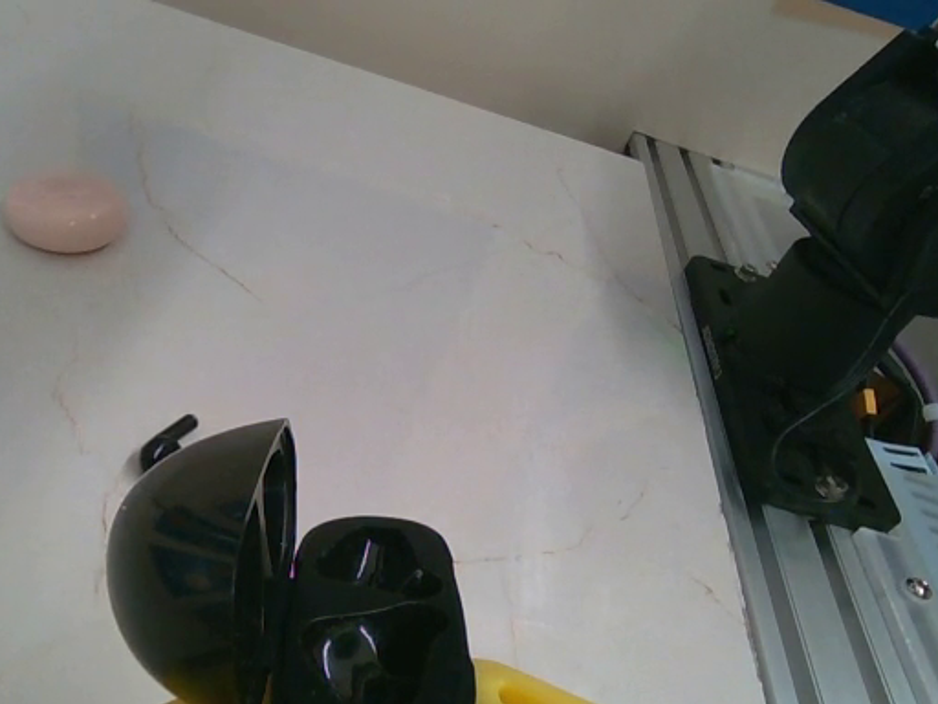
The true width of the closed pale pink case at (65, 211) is 5.2 centimeters.
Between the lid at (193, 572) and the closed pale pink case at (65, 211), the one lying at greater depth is the closed pale pink case.
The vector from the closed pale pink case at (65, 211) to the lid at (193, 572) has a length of 28.5 centimeters.
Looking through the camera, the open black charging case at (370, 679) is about 7.7 centimeters away.
